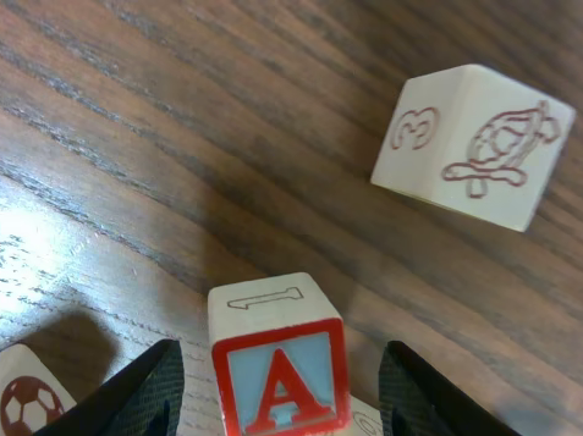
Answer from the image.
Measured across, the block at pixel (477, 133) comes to 39 millimetres.
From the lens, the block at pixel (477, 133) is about 85 millimetres away.
